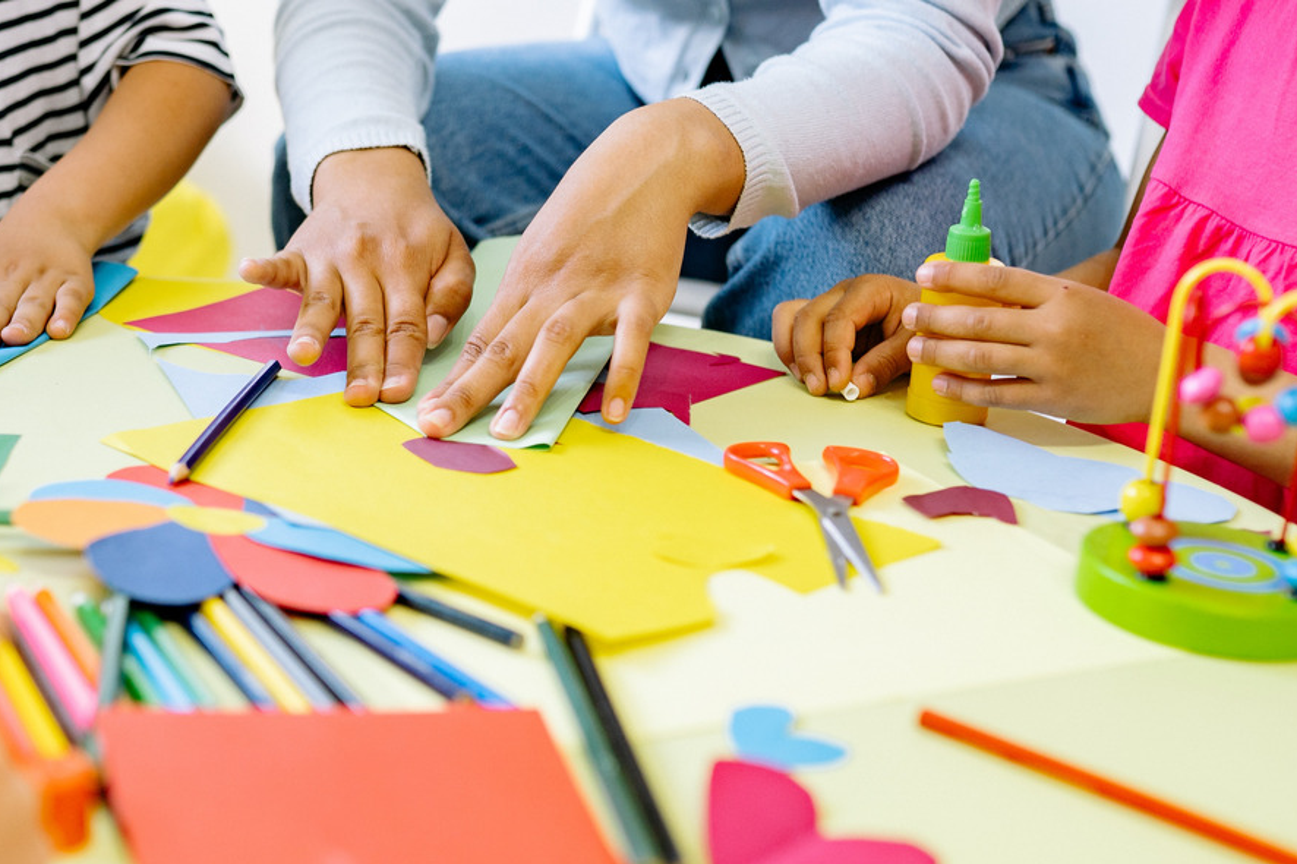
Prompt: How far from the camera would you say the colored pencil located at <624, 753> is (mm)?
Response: 549 millimeters

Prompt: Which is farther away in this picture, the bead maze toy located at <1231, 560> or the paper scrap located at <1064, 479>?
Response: the paper scrap

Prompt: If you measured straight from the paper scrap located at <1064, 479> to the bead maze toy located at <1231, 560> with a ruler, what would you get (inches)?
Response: 5.2 inches

